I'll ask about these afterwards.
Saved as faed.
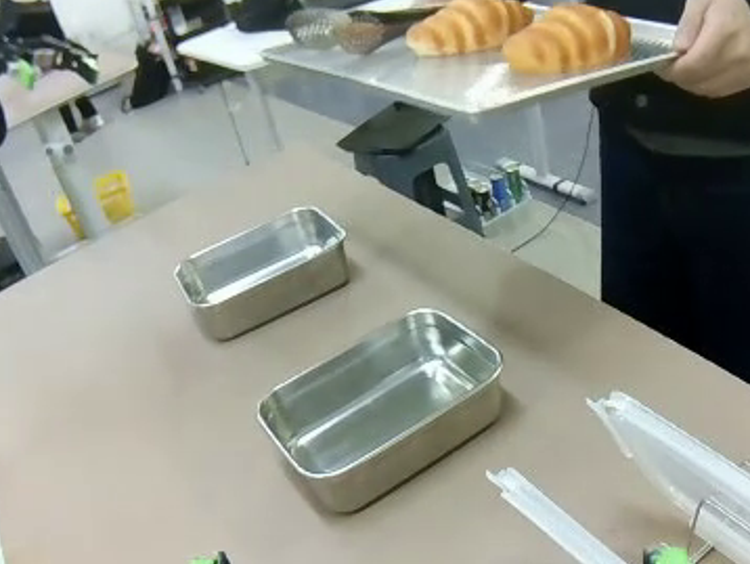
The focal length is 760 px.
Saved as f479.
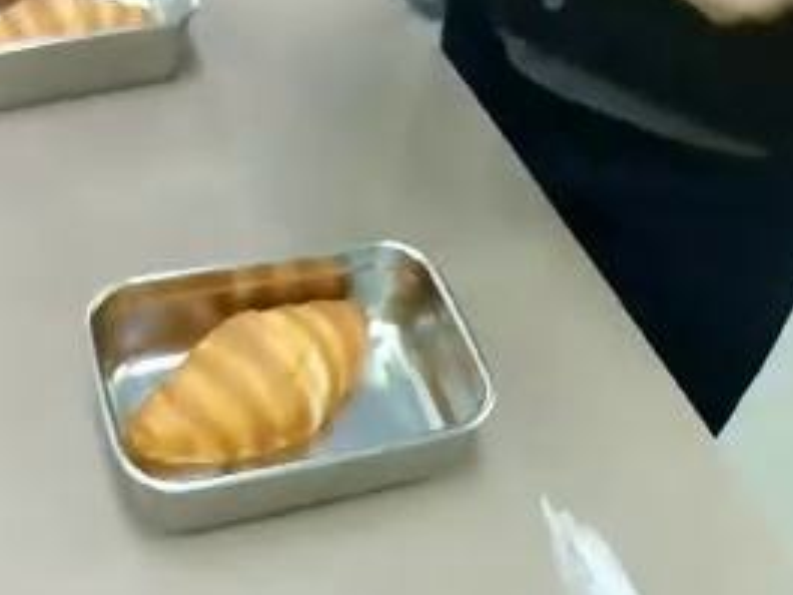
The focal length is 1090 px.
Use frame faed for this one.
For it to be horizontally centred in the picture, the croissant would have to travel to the left.
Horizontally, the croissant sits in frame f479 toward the left.
